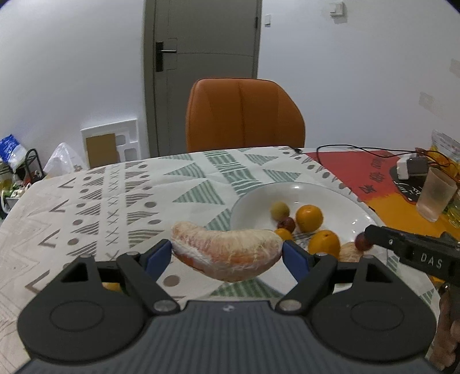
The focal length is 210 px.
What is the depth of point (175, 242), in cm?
14.1
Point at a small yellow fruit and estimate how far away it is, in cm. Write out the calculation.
Location: (278, 211)
Opposite edges: (271, 214), (288, 206)
Size in pixels = sqrt((288 - 271)^2 + (214 - 206)^2) = 19 px
Real size: about 2.6 cm
Distance = focal length * real size / size in pixels = 210 * 2.6 / 19 = 28.7 cm
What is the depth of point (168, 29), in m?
1.135
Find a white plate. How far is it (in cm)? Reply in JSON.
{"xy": [347, 218], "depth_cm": 27.3}
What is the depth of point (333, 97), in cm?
91.3
